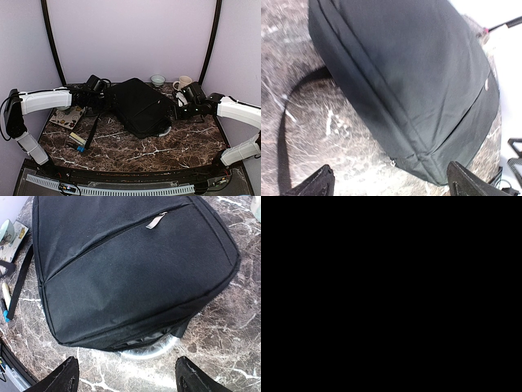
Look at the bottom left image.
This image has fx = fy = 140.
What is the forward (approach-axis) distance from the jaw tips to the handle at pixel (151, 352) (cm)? 9.1 centimetres more.
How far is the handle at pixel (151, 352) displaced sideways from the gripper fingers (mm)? That's 39 millimetres to the right.
